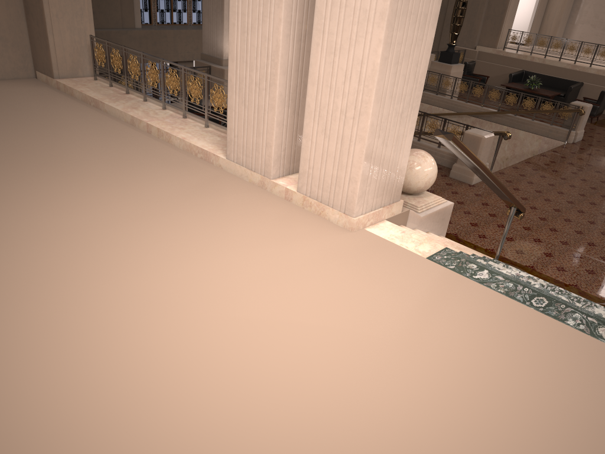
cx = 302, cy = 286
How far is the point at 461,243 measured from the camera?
6827 millimetres

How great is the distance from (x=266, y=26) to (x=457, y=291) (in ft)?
9.11

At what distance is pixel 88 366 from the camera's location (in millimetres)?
2816

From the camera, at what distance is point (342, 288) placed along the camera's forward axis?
3.74 m

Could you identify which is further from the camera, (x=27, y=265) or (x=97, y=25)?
(x=97, y=25)

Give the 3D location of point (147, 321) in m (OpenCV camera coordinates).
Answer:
(-0.95, 0.22, 3.19)

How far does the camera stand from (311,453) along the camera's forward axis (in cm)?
246

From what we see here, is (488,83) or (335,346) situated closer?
(335,346)

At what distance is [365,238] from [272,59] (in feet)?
5.82

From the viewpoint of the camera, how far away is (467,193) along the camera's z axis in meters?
8.45

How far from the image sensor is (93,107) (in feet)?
23.2

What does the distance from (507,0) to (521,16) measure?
13.0 ft

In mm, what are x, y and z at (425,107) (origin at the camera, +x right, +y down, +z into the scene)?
(3293, -4803, 13984)

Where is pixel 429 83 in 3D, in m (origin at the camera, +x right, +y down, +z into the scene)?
(3.51, -5.59, 14.33)

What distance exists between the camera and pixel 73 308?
3.24m

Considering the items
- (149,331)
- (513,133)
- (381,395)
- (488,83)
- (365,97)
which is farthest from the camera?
(488,83)

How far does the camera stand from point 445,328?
11.3ft

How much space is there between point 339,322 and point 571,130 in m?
10.6

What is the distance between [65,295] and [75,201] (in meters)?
1.49

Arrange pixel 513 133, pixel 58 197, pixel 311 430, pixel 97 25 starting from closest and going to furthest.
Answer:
pixel 311 430
pixel 58 197
pixel 513 133
pixel 97 25

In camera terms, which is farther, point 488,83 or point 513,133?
point 488,83

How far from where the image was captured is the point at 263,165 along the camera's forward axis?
5.09 m

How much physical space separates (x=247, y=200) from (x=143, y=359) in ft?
7.82
